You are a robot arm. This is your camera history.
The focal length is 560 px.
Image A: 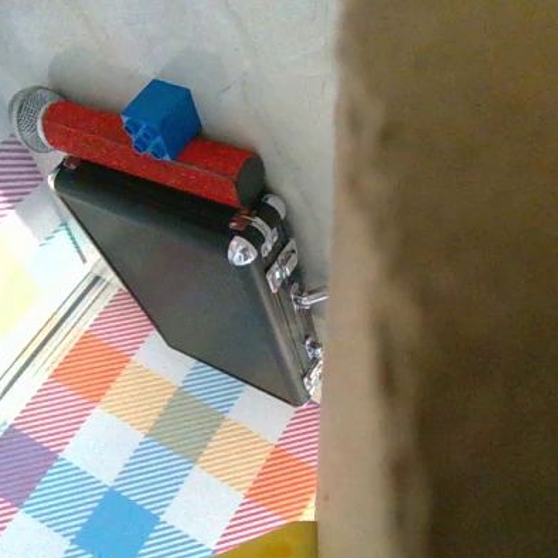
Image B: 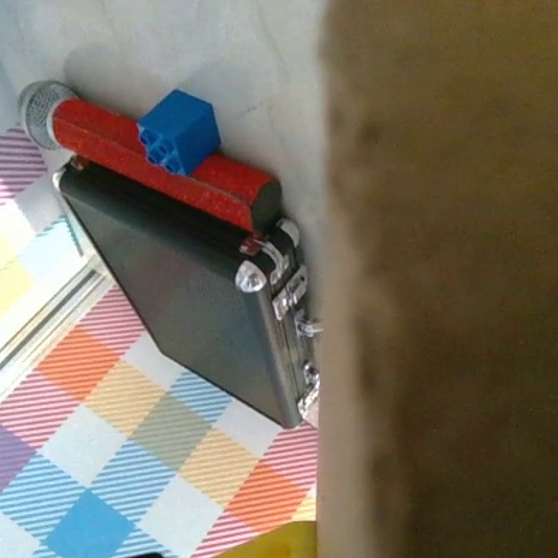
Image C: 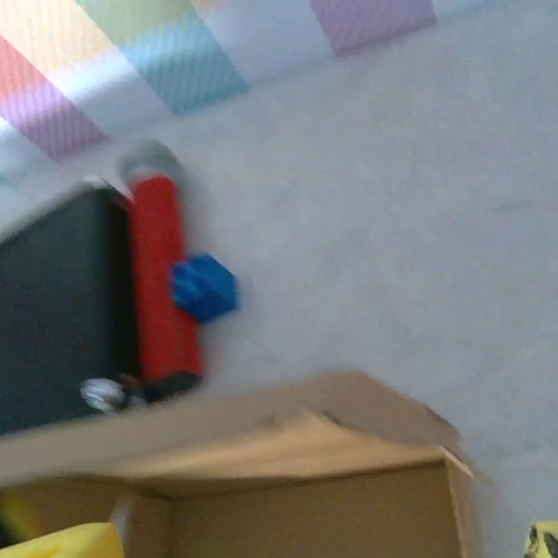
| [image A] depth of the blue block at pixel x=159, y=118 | 14 inches |
